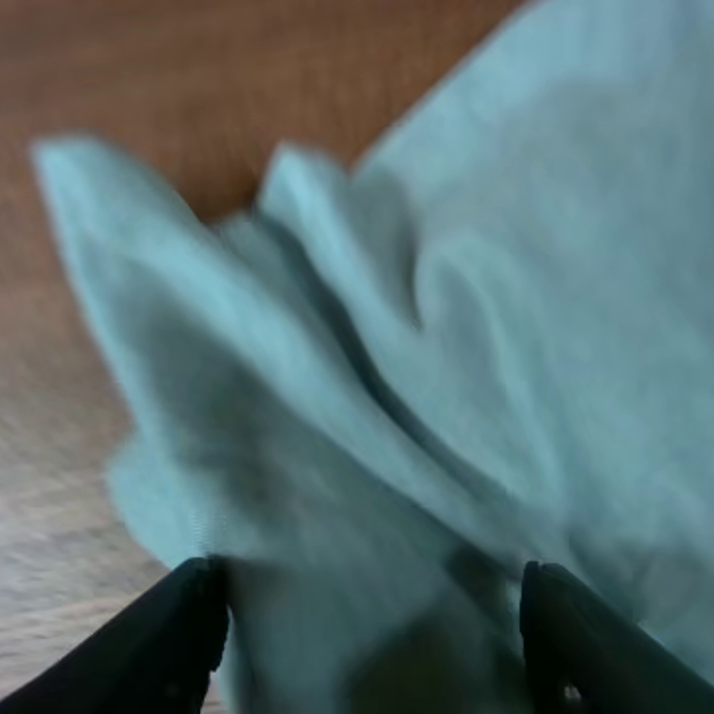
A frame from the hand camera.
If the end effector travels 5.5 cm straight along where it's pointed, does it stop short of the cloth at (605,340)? No
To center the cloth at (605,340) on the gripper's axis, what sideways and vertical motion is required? 40 mm right and 27 mm up
